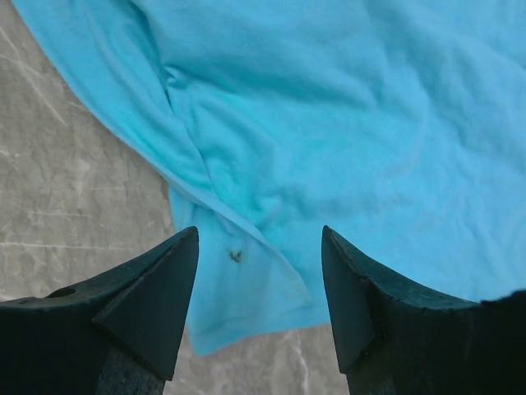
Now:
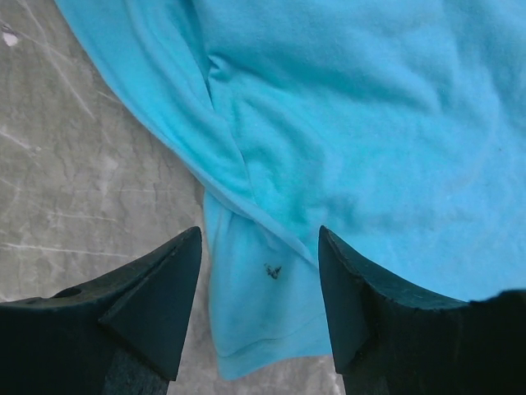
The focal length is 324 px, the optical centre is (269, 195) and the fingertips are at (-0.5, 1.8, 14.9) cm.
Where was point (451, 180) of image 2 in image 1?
[390, 168]
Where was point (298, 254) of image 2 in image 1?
[256, 239]
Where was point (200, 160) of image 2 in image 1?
[162, 158]
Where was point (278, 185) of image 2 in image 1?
[235, 178]
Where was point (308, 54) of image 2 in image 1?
[251, 63]
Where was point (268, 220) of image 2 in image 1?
[226, 210]
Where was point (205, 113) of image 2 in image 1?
[164, 118]
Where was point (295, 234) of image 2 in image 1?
[252, 221]
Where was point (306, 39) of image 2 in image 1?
[247, 51]
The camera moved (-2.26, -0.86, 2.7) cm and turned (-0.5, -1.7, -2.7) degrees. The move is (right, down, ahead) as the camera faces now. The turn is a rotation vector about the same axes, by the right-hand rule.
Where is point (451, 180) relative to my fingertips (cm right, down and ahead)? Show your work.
In image 1: (390, 168)
Lens distortion: small
With the camera's turn undone = (390, 168) rotated by (0.5, 1.7, 2.7) degrees = (402, 171)
Shift in x = 402 − 451 = -49 px
Pixels from centre = 402 − 269 = 133 px
Depth = (focal length × move right − pixels from centre × move ahead) ÷ shift = (324 × (-2.26) − 133 × 2.7) ÷ (-49) = (-732.24 − 359.1) ÷ (-49) = -1091.34 ÷ (-49) = 22.3 cm
Right of the camera = (x − centre x) × depth ÷ focal length = (451 − 269) × 22.3 ÷ 324 = 12.5 cm
Down from the camera = (y − centre y) × depth ÷ focal length = (180 − 195) × 22.3 ÷ 324 = -1.0 cm
Offset = (right, down, depth) − fingertips = (12.5, -1.0, 22.3) − (-0.5, 1.8, 14.9) = (13.0, -2.8, 7.4) cm
Is that point where the fingertips would close? no
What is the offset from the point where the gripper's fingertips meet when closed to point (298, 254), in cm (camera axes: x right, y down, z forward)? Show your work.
In image 1: (256, 239)
Lens distortion: small
With the camera's turn undone = (256, 239) rotated by (0.5, 1.7, 2.7) degrees = (264, 236)
Shift in x = 264 − 298 = -34 px
Pixels from centre = 264 − 269 = -5 px
Depth = (focal length × move right − pixels from centre × move ahead) ÷ shift = (324 × (-2.26) − (-5) × 2.7) ÷ (-34) = (-732.24 − (-13.5)) ÷ (-34) = -718.74 ÷ (-34) = 21.1 cm
Right of the camera = (x − centre x) × depth ÷ focal length = (298 − 269) × 21.1 ÷ 324 = 1.9 cm
Down from the camera = (y − centre y) × depth ÷ focal length = (254 − 195) × 21.1 ÷ 324 = 3.8 cm
Offset = (right, down, depth) − fingertips = (1.9, 3.8, 21.1) − (-0.5, 1.8, 14.9) = (2.4, 2.0, 6.2) cm
Is that point where the fingertips would close? no
